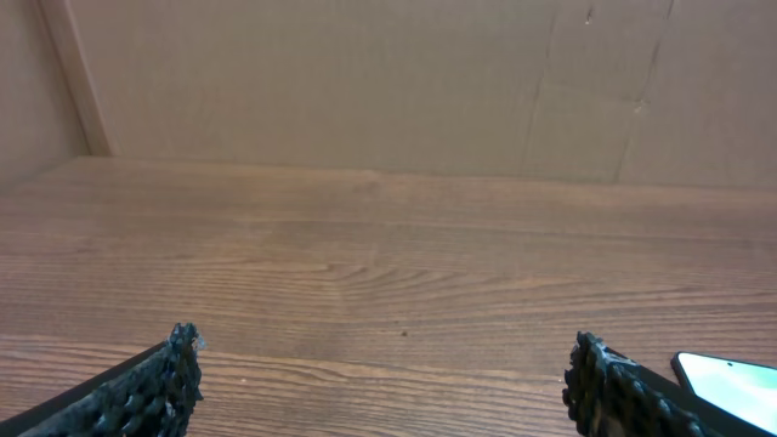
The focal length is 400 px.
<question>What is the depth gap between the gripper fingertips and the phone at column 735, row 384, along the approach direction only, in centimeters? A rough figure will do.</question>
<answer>About 13 cm along the axis.</answer>
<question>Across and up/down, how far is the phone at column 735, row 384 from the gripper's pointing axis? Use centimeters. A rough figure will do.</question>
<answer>Move 25 cm to the right and 16 cm down.</answer>
